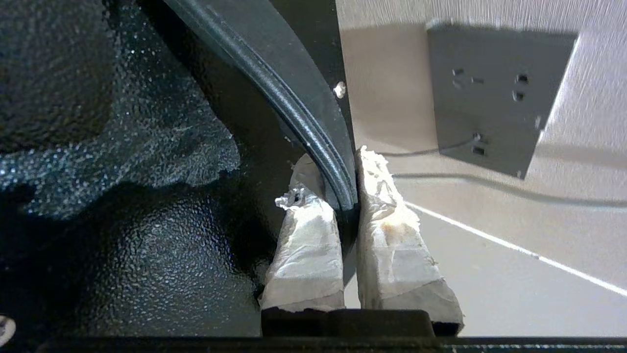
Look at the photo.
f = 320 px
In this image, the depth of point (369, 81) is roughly 0.31 metres.
